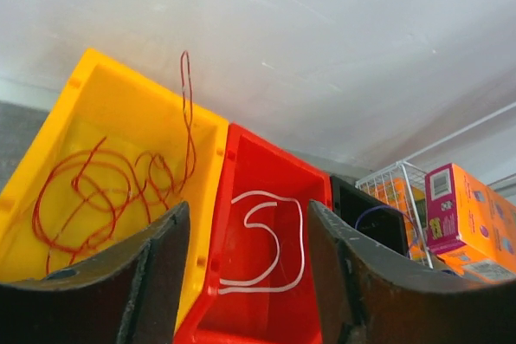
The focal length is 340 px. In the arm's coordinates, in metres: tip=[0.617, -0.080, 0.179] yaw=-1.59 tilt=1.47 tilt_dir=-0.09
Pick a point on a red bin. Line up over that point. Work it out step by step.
Red bin: at (253, 320)
Going straight down, the gripper lands at: (132, 286)
Gap right in the image: about 0.115 m
Gap up in the image: about -0.013 m
Image right, in the arm's axes = (cos(yaw), sin(yaw)) = (cos(-1.59), sin(-1.59)) = (-0.019, -1.000)
Image up, in the arm's axes = (-sin(yaw), cos(yaw)) = (1.000, -0.019)
Move = gap right * image right + gap up * image up = 0.115 * (-0.019, -1.000) + (-0.013) * (1.000, -0.019) = (-0.015, -0.115) m
Target = tip + move = (0.617, -0.080) + (-0.015, -0.115) = (0.602, -0.195) m
Length of the move = sqrt((-0.015)^2 + (-0.115)^2) = 0.116 m
Lined up before the move (within 0.02 m)? 0.116 >= 0.02, so no
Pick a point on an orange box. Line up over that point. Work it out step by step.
Orange box: at (474, 226)
Going straight down, the gripper lands at: (132, 286)
Gap right in the image: about 0.316 m
Gap up in the image: about 0.078 m
Image right, in the arm's axes = (cos(yaw), sin(yaw)) = (cos(-1.59), sin(-1.59)) = (-0.019, -1.000)
Image up, in the arm's axes = (-sin(yaw), cos(yaw)) = (1.000, -0.019)
Move = gap right * image right + gap up * image up = 0.316 * (-0.019, -1.000) + 0.078 * (1.000, -0.019) = (0.072, -0.317) m
Target = tip + move = (0.617, -0.080) + (0.072, -0.317) = (0.689, -0.397) m
Length of the move = sqrt(0.072^2 + (-0.317)^2) = 0.325 m
Lined up before the move (within 0.02 m)? 0.325 >= 0.02, so no
